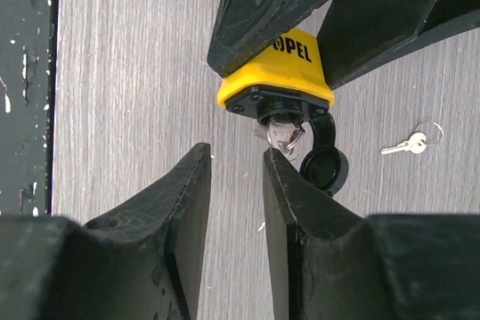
Prompt: If the image gets a direction arrow showing which way the silver key at <412, 144> must move to reach the gripper, does it point right or left?
Response: left

Prompt: Seen from the camera, to align the gripper with the silver key at <412, 144>, should I move the silver key at <412, 144> right or left?
Response: left

